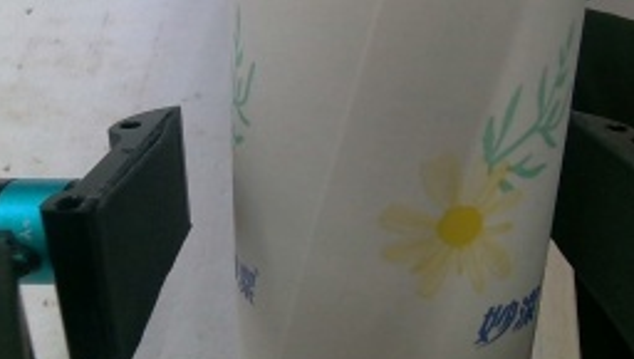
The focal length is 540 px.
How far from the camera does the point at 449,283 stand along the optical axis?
0.07 metres

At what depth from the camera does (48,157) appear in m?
0.19

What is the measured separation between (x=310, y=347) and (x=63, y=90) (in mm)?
169

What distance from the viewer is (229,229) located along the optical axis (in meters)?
0.18

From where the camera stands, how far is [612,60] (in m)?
0.31

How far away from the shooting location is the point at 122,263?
0.08 meters

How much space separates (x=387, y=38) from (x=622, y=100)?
295 mm

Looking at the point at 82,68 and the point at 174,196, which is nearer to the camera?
the point at 174,196

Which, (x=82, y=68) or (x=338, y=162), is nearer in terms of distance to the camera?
(x=338, y=162)

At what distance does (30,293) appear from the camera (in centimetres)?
17.5

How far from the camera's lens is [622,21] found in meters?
0.34

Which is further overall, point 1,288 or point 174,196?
point 174,196

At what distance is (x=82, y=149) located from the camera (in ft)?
0.63

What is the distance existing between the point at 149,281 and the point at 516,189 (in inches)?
2.33

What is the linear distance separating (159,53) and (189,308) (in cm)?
9.7

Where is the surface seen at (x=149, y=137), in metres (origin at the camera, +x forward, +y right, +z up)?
(0.094, -0.029, 0.007)

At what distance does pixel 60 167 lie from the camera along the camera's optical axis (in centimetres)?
18.9

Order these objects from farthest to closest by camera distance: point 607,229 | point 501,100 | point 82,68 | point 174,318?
point 82,68 > point 174,318 > point 607,229 > point 501,100

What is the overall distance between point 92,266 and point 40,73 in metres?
0.16

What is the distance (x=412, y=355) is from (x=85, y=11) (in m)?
0.20

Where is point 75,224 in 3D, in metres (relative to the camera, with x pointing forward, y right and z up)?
(0.072, -0.032, -0.006)

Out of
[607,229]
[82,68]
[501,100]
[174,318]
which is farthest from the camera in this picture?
[82,68]

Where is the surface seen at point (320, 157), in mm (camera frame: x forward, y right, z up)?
(63, 0, 3)
